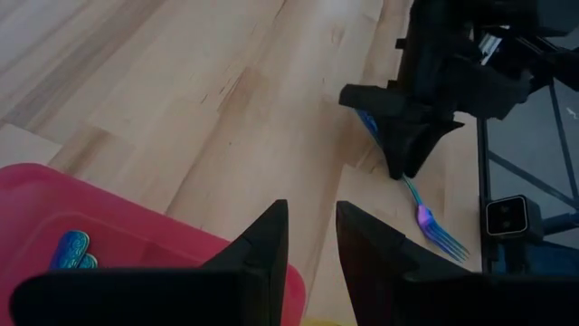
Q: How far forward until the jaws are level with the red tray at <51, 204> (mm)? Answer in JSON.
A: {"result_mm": 91}
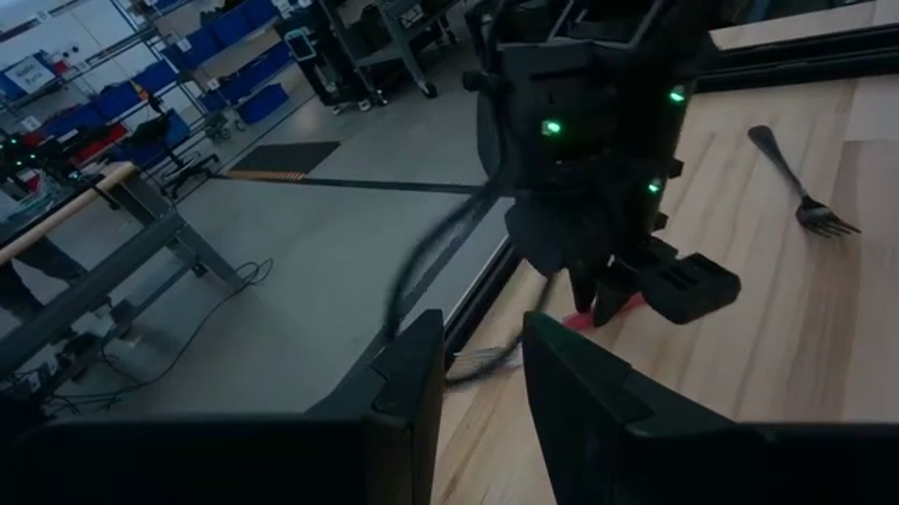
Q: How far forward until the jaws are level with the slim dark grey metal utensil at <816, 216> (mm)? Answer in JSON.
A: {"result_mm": 268}
